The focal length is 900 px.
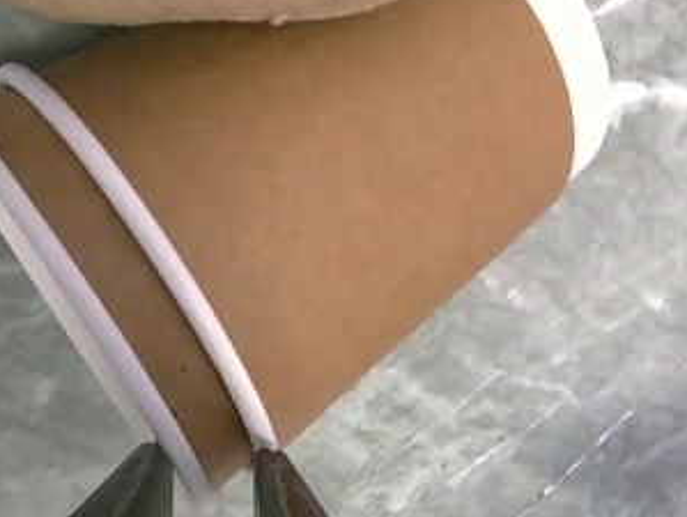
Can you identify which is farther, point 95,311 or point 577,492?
point 577,492

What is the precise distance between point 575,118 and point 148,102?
0.081 m

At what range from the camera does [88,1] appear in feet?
0.400

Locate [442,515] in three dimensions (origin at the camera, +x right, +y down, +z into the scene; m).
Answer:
(0.034, 0.090, 0.310)

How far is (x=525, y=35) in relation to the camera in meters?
0.165

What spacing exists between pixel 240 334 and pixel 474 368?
159 millimetres

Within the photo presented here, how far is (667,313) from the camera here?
1.028 feet

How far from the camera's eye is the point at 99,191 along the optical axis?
0.428 ft

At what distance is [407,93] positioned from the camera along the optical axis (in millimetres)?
153

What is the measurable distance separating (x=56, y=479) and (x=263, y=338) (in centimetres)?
12.2

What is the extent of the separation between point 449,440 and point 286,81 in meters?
0.178

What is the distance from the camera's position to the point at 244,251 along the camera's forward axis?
13.7 centimetres

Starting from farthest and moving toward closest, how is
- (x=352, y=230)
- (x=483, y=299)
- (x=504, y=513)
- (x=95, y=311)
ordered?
(x=504, y=513) → (x=483, y=299) → (x=352, y=230) → (x=95, y=311)

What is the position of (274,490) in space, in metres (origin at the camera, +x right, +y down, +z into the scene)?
(-0.009, 0.031, 0.117)

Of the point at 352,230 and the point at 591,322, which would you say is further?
the point at 591,322

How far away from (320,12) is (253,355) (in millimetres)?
52

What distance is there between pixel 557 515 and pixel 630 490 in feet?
0.113

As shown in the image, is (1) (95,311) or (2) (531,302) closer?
(1) (95,311)

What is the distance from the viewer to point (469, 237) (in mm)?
169

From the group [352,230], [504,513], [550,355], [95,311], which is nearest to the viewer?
[95,311]

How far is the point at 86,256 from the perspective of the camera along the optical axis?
127 millimetres

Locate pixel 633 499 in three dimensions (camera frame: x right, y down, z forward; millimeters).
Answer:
(113, 95, 357)

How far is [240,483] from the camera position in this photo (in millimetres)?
262
